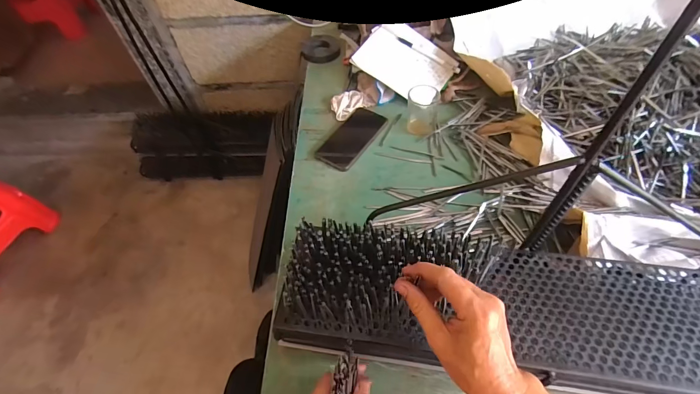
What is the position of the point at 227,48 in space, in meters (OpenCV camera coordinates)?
(-0.404, -0.492, 1.116)

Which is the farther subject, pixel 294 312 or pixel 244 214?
pixel 244 214

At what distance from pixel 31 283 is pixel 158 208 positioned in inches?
19.02

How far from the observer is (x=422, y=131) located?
0.678 m

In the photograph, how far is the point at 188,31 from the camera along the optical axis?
108.4 centimetres

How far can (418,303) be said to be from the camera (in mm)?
301

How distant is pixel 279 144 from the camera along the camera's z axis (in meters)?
0.685

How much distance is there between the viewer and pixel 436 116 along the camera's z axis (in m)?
0.697

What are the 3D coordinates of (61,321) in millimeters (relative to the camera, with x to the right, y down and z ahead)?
(-941, 405, 1099)

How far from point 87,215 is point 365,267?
1.396 m

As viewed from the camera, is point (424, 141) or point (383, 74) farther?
point (383, 74)

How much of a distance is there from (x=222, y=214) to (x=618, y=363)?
119.0 cm

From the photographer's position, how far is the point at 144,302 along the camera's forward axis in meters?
1.130

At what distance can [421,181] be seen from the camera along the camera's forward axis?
0.612 m

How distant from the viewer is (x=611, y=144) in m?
0.577

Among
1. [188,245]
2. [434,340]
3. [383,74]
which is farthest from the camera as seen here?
[188,245]

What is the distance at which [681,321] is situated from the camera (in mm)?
372

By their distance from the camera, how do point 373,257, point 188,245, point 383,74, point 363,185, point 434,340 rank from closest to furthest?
point 434,340
point 373,257
point 363,185
point 383,74
point 188,245

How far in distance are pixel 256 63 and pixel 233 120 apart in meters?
0.210

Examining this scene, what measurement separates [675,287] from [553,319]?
16.1cm

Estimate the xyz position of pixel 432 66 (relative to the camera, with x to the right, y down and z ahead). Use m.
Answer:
(0.186, -0.293, 0.759)

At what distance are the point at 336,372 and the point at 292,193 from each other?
1.101ft

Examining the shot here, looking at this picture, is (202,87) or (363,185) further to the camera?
(202,87)
